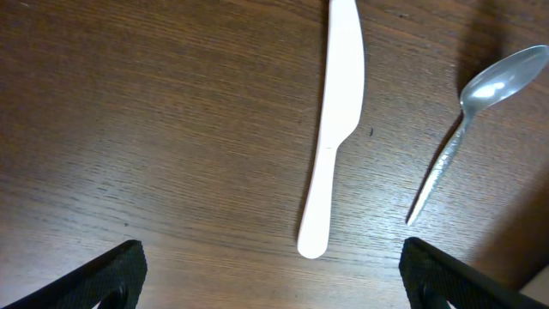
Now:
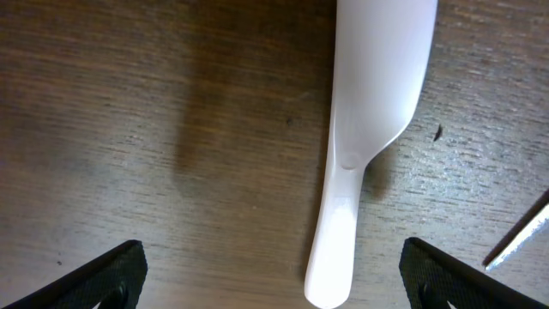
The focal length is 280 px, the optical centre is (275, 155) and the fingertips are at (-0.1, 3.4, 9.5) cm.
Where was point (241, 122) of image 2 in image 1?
[276, 122]
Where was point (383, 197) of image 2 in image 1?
[345, 171]
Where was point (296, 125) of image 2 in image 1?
[303, 125]
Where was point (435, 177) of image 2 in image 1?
[372, 158]
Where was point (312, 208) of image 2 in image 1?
[307, 177]
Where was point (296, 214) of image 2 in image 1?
[297, 182]
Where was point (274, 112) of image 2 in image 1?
[292, 117]
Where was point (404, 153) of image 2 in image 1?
[356, 143]
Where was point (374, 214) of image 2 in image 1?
[341, 182]
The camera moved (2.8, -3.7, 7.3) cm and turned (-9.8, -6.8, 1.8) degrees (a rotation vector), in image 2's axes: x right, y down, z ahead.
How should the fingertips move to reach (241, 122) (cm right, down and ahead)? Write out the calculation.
In image 1: (276, 122)
Lens distortion: small
Corrected for the turn = (276, 122) rotated by (9.8, 6.8, -1.8) degrees = (308, 71)
Parallax in x = 308 − 241 = 67 px
Pixels from centre = 308 − 275 = 33 px
Depth = (focal length × move right − pixels from centre × move ahead) ÷ parallax = (280 × 2.8 − 33 × 7.3) ÷ 67 = (784 − 240.9) ÷ 67 = 543.1 ÷ 67 = 8.1 cm
Right of the camera = (x − centre x) × depth ÷ focal length = (241 − 275) × 8.1 ÷ 280 = -1.0 cm
Down from the camera = (y − centre y) × depth ÷ focal length = (122 − 155) × 8.1 ÷ 280 = -1.0 cm
Offset = (right, down, depth) − fingertips = (-1.0, -1.0, 8.1) − (-0.1, 3.4, 9.5) = (-0.9, -4.4, -1.4) cm
Would closing now pinch that exact spot? no
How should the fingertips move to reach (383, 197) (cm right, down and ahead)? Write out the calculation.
In image 1: (345, 171)
Lens distortion: small
Corrected for the turn = (345, 171) rotated by (9.8, 6.8, -1.8) degrees = (382, 120)
Parallax in y = 120 − 197 = -77 px
Pixels from centre = 120 − 155 = -35 px
Depth = (focal length × move down − pixels from centre × move ahead) ÷ parallax = (280 × (-3.7) − (-35) × 7.3) ÷ (-77) = (-1036 − (-255.5)) ÷ (-77) = -780.5 ÷ (-77) = 10.1 cm
Right of the camera = (x − centre x) × depth ÷ focal length = (383 − 275) × 10.1 ÷ 280 = 3.9 cm
Down from the camera = (y − centre y) × depth ÷ focal length = (197 − 155) × 10.1 ÷ 280 = 1.5 cm
Offset = (right, down, depth) − fingertips = (3.9, 1.5, 10.1) − (-0.1, 3.4, 9.5) = (4.0, -1.9, 0.6) cm
Would closing now pinch that exact spot? maybe
